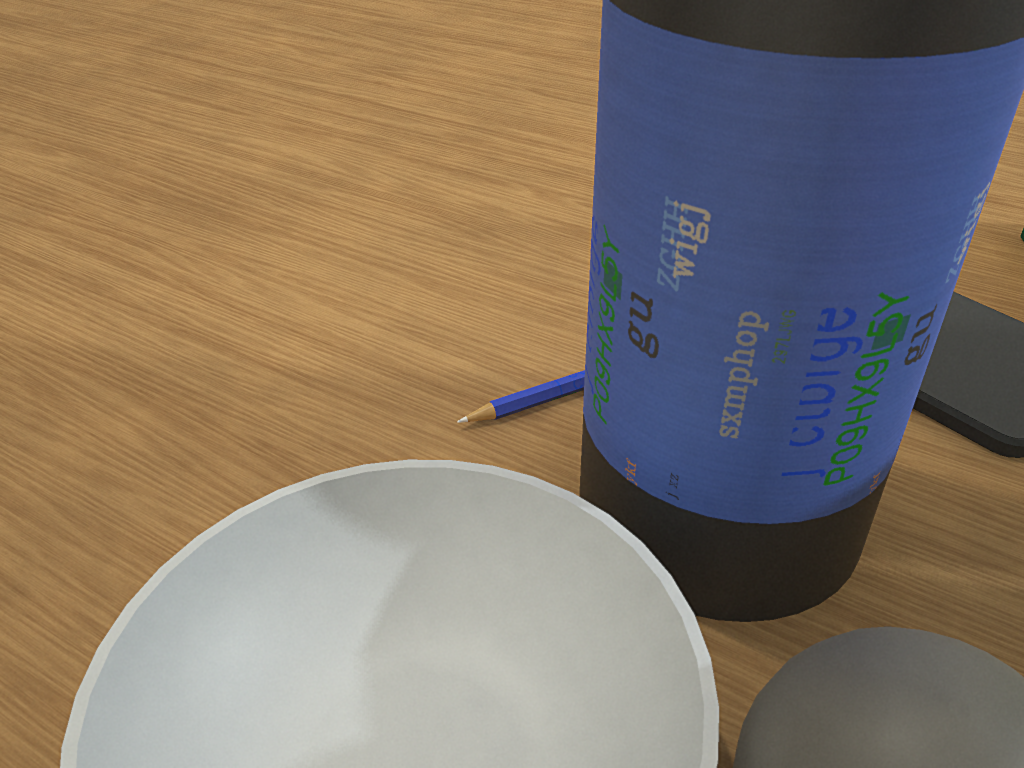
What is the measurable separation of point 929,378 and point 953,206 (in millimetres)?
159

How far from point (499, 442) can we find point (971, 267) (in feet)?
0.775

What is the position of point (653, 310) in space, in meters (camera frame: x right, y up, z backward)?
(0.032, 0.016, -0.199)

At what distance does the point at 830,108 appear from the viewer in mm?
156

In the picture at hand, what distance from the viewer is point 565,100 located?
0.555 m

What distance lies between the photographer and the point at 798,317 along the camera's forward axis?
0.183 m

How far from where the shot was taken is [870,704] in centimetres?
15.6

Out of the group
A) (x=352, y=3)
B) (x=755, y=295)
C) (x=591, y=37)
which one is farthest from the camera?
(x=352, y=3)

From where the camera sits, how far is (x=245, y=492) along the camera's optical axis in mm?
289

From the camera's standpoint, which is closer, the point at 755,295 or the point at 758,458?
the point at 755,295

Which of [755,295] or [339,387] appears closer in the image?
[755,295]

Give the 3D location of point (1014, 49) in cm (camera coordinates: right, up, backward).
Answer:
(9.0, 6.0, -15.8)

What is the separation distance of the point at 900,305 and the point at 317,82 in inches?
19.21

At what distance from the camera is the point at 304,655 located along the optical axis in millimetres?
230

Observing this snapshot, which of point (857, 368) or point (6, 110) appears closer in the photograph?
point (857, 368)

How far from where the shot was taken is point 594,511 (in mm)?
224

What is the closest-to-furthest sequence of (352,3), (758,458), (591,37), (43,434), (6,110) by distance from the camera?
(758,458), (43,434), (6,110), (591,37), (352,3)

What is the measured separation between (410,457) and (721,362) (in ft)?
0.447

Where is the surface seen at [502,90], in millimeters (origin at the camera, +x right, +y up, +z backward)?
(-6, 189, -570)

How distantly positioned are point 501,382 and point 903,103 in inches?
7.77

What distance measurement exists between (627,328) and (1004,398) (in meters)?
0.176

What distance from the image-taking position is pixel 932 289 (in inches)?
7.43

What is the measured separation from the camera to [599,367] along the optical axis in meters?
0.229
